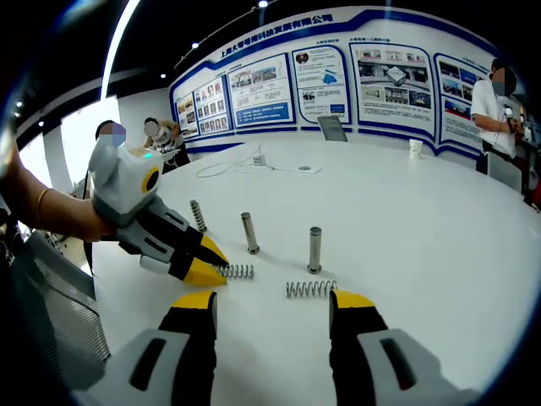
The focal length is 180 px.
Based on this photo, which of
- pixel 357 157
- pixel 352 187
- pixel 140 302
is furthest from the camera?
pixel 357 157

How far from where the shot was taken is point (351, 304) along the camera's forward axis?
7.0cm

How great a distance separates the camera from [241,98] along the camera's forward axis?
2459 mm

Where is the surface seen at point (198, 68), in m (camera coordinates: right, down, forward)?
(-1.545, -2.894, 2.531)

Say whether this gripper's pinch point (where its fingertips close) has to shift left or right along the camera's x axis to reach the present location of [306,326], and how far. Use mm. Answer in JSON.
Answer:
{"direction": "right", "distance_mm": 26}

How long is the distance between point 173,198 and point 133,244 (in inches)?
14.29

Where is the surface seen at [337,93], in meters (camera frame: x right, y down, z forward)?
(0.758, -1.372, 1.680)

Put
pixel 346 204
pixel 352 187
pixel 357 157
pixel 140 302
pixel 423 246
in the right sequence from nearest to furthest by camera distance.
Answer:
pixel 140 302, pixel 423 246, pixel 346 204, pixel 352 187, pixel 357 157

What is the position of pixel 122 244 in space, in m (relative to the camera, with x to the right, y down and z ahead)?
(-0.153, 0.035, 0.130)

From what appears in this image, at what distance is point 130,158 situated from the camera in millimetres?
104

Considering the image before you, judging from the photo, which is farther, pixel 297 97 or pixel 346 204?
pixel 297 97

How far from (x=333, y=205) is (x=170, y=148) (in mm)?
2486

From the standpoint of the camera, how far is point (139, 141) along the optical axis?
128.60 inches

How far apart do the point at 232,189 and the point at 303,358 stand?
15.99 inches

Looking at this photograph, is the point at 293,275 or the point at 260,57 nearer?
the point at 293,275

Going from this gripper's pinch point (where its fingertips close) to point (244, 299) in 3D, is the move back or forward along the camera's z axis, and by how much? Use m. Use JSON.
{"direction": "forward", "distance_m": 0.042}

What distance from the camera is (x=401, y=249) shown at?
193 mm

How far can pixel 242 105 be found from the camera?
2526mm

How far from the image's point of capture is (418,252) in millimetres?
179

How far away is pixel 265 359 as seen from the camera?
0.108m

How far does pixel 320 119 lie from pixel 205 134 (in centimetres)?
299.2

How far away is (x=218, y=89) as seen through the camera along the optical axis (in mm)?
2587

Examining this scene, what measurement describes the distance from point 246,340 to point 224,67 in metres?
3.459

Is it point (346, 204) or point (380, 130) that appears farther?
point (380, 130)

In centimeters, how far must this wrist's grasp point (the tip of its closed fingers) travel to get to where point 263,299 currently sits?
5.3

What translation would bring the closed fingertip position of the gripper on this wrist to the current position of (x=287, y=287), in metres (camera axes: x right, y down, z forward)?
(0.011, 0.019, 0.045)

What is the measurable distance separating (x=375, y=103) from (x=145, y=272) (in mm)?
2243
